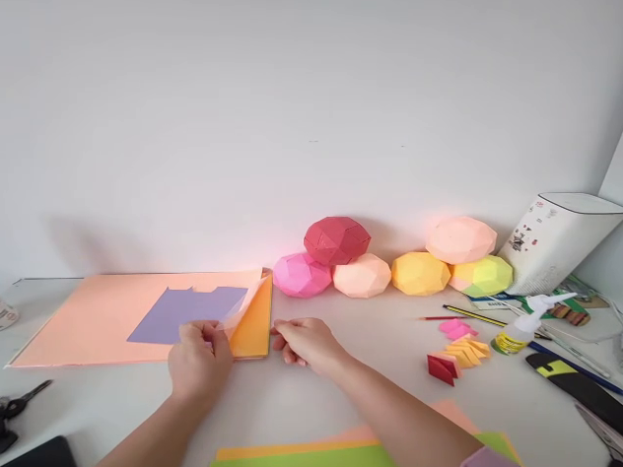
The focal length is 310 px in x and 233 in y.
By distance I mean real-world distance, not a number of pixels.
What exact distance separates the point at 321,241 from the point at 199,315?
0.244 m

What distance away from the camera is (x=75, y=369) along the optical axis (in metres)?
0.373

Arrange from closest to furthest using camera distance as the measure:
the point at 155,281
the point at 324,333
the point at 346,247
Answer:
1. the point at 324,333
2. the point at 346,247
3. the point at 155,281

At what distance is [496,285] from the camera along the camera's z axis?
0.482 m

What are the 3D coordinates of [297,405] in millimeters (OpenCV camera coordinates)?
(-16, 253, 325)

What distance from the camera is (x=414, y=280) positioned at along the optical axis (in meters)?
0.485

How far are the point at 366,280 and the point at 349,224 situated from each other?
0.390 feet

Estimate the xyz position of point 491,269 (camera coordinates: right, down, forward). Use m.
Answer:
(0.272, 0.075, 0.478)

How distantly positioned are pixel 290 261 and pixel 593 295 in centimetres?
52.4

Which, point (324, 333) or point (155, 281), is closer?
point (324, 333)

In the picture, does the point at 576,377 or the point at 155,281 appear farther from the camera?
the point at 155,281

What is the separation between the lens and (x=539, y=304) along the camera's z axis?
0.367 metres

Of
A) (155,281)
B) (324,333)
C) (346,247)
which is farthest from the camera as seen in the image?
(155,281)

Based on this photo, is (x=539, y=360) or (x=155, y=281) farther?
(x=155, y=281)

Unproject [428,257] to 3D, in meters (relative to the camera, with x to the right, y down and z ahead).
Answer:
(0.182, 0.052, 0.496)

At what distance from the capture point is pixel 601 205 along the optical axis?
44.1cm

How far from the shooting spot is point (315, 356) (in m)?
0.336

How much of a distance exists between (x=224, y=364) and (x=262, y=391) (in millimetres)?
65

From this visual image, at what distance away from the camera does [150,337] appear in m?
0.418

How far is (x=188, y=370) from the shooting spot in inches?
12.28

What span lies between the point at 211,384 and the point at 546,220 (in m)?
0.520

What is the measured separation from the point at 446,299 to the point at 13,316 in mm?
672

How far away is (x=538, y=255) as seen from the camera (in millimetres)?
475
